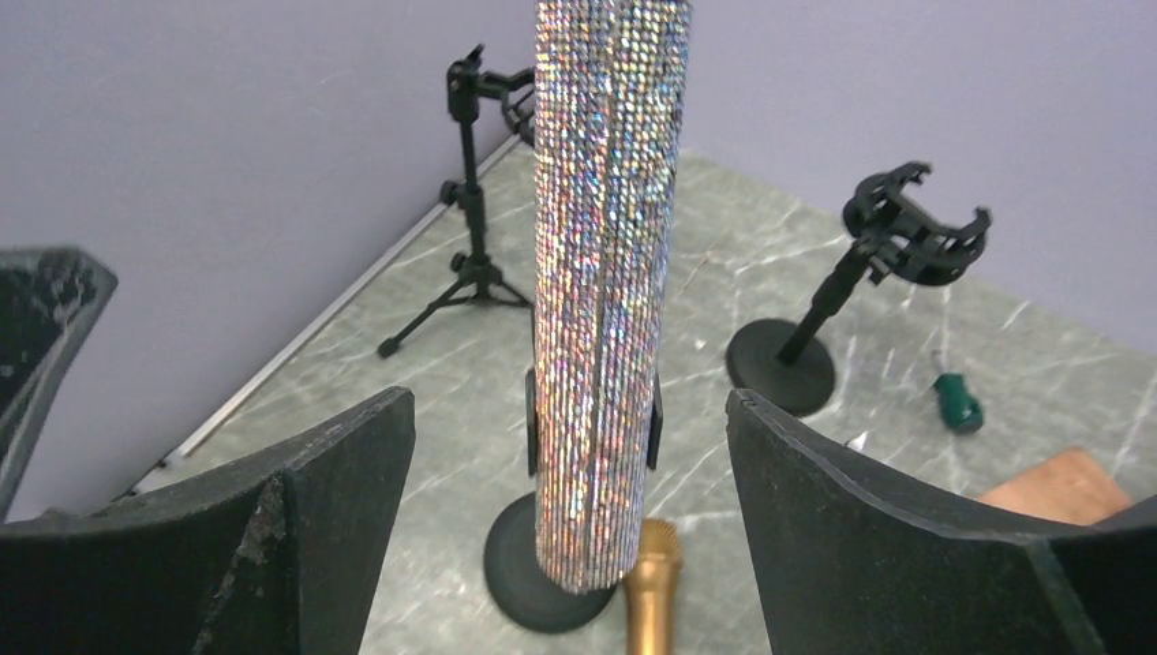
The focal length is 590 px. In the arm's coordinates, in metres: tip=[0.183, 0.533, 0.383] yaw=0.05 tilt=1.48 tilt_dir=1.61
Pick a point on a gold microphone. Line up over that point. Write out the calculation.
Gold microphone: at (652, 579)
Spot straight below the gripper: (564, 469)
Offset right in the image ≈ 0.068 m
Offset up in the image ≈ 0.027 m (measured in the arm's xy plane; from this camera angle, the point appears below the landing spot)
Image right, in the arm's axes = (cos(yaw), sin(yaw)) = (cos(0.05), sin(0.05)) = (0.999, 0.050)
Image up, in the arm's axes = (-sin(yaw), cos(yaw)) = (-0.050, 0.999)
Move = offset right × image right + offset up × image up = 0.068 × (0.999, 0.050) + 0.027 × (-0.050, 0.999) = (0.067, 0.030) m
New position = tip + move = (0.183, 0.533) + (0.067, 0.030) = (0.250, 0.563) m
Distance to move = √(0.067² + 0.030²) = 0.073 m
Lined up before moving (within 0.02 m)? 0.073 ≥ 0.02, so no
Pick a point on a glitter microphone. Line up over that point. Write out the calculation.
Glitter microphone: at (613, 44)
Spot straight below the gripper: (564, 469)
Offset right in the image ≈ 0.008 m
Offset up in the image ≈ 0.061 m
Image right, in the arm's axes = (cos(yaw), sin(yaw)) = (cos(0.05), sin(0.05)) = (0.999, 0.050)
Image up, in the arm's axes = (-sin(yaw), cos(yaw)) = (-0.050, 0.999)
Move = offset right × image right + offset up × image up = 0.008 × (0.999, 0.050) + 0.061 × (-0.050, 0.999) = (0.005, 0.061) m
New position = tip + move = (0.183, 0.533) + (0.005, 0.061) = (0.188, 0.594) m
Distance to move = √(0.005² + 0.061²) = 0.061 m
Lined up before moving (within 0.02 m)? 0.061 ≥ 0.02, so no
